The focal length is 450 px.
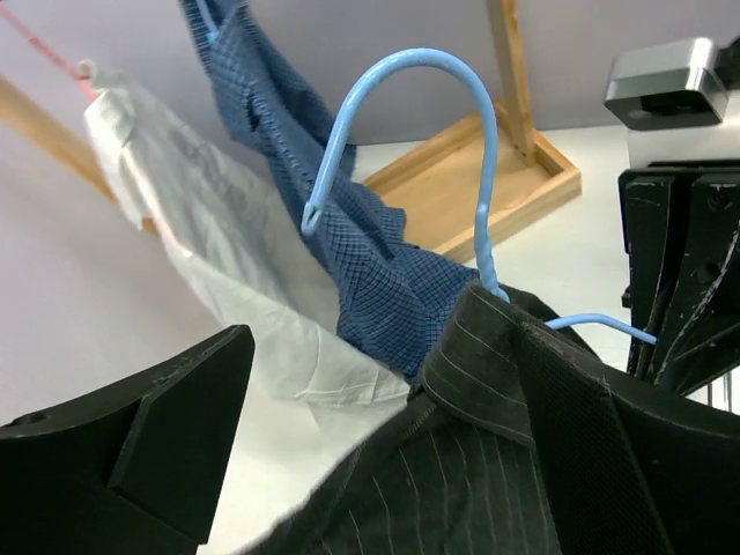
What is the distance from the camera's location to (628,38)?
25.71 inches

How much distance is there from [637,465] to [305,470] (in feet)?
2.117

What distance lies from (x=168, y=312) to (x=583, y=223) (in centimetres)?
66.7

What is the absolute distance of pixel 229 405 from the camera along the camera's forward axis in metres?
0.130

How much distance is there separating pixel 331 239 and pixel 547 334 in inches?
13.11

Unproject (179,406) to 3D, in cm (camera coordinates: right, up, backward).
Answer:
(-4.3, -2.8, -9.9)

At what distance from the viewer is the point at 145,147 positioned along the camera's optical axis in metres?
0.454

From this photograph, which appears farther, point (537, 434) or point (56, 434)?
point (537, 434)

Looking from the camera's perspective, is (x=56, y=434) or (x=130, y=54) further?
(x=130, y=54)

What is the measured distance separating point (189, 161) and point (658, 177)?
1.712 feet

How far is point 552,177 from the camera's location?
0.729 meters

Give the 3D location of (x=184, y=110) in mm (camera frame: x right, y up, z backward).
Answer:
(-301, 264, -704)

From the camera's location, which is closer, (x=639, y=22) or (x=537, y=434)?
(x=537, y=434)

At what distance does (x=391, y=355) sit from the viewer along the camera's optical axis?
23.11 inches

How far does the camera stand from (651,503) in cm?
7.3

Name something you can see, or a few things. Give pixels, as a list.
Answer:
- thin light-blue wire hanger (490, 175)

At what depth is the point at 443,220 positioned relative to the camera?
77.3 centimetres

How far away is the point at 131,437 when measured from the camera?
0.081 m
